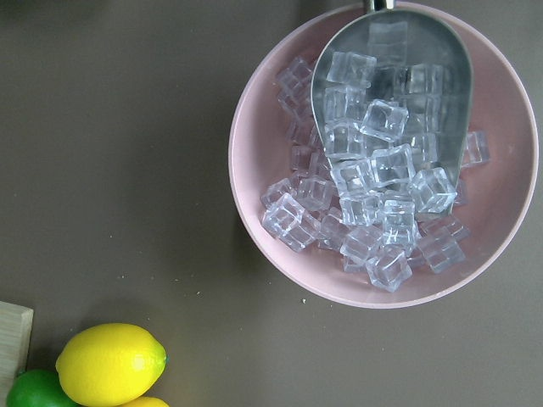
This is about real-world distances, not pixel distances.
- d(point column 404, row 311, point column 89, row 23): 16 in
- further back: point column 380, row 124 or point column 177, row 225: Point column 177, row 225
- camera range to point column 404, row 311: 14 in
